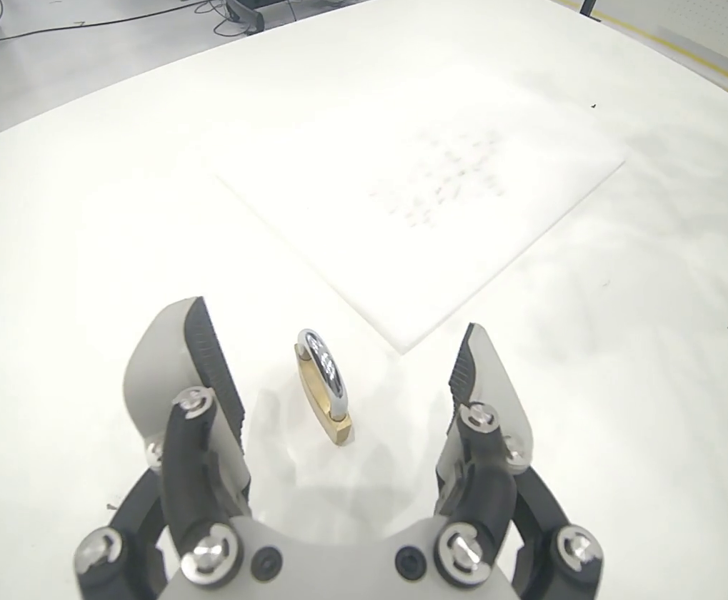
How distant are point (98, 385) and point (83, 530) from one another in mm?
70

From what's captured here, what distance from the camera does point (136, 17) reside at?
7.063 ft

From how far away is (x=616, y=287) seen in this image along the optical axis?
0.24 meters

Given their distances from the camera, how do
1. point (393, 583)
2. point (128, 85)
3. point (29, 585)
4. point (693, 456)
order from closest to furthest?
1. point (393, 583)
2. point (29, 585)
3. point (693, 456)
4. point (128, 85)

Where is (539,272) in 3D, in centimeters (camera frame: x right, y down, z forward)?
(11.9, -1.8, 23.8)

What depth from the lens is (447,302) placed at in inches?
8.53

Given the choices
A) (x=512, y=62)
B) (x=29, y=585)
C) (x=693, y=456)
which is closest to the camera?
(x=29, y=585)

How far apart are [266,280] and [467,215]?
0.15 m

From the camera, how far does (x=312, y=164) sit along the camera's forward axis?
272 millimetres

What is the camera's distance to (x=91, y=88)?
1662 millimetres

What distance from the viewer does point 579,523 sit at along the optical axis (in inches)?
6.23

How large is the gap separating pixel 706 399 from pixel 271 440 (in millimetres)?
262

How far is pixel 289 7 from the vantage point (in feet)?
7.30

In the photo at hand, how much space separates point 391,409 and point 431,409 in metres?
0.02

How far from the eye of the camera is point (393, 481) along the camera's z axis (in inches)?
6.30

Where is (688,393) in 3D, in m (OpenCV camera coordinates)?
(0.200, 0.057, 0.203)

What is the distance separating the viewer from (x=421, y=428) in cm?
17.5

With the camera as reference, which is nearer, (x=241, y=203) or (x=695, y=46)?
(x=241, y=203)

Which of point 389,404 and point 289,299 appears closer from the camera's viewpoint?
point 389,404

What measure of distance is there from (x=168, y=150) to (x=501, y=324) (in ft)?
0.92

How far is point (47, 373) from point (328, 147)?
247 millimetres

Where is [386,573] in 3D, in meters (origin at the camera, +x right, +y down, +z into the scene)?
(0.004, 0.049, 0.057)

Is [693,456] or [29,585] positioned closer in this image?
[29,585]
